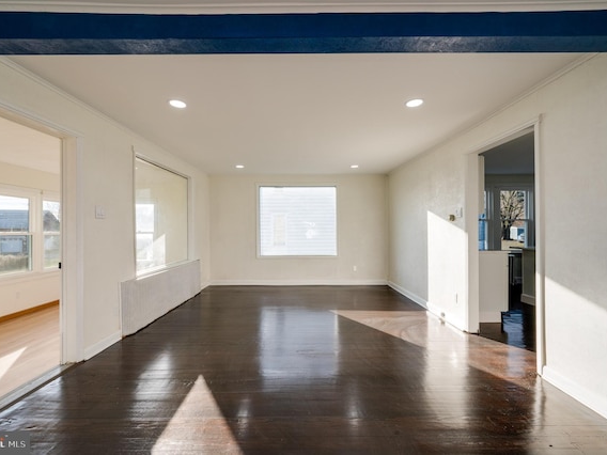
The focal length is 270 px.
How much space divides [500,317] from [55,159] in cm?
690

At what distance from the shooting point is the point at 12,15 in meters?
1.45

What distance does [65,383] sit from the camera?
7.51ft

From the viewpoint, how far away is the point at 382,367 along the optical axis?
2572 millimetres

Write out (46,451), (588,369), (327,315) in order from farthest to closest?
(327,315)
(588,369)
(46,451)

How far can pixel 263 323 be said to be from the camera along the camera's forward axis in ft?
12.4

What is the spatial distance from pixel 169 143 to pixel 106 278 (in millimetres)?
1959

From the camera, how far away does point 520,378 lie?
2.40 m

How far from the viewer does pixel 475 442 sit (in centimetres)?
170

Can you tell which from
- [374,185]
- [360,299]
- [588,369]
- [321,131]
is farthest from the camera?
[374,185]

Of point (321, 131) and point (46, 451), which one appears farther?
point (321, 131)

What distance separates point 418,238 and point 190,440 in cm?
421

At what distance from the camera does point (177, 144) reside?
3.88 metres

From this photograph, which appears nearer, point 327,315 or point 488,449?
point 488,449

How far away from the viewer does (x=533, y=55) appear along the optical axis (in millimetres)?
1944

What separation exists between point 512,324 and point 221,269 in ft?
17.3

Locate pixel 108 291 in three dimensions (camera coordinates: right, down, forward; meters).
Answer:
(-2.17, 0.71, 3.02)

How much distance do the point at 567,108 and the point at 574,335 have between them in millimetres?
1737

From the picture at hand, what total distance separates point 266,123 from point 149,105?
3.83 feet

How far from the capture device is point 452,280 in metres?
3.73

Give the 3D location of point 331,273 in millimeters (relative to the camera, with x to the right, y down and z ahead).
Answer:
(635, 1049, 6221)

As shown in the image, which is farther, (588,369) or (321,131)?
(321,131)

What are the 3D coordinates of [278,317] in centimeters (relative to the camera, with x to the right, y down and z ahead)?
(-37, 132, 401)
